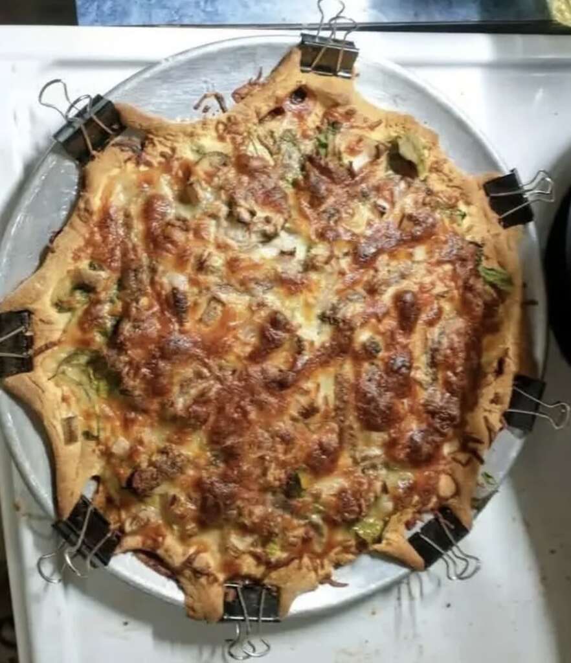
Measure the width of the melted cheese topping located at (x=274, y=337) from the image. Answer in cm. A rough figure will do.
About 23 cm, judging by the image.

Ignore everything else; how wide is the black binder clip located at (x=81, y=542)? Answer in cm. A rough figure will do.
I'd say 4 cm.

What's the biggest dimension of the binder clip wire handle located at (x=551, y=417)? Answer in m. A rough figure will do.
I make the binder clip wire handle located at (x=551, y=417) about 0.04 m.

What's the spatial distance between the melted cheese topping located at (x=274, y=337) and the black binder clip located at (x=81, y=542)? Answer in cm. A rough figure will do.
About 15 cm, straight-line.

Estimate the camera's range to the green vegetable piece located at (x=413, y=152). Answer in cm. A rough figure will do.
I'd estimate 80 cm.

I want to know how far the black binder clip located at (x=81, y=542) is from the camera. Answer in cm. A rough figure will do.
About 77 cm.

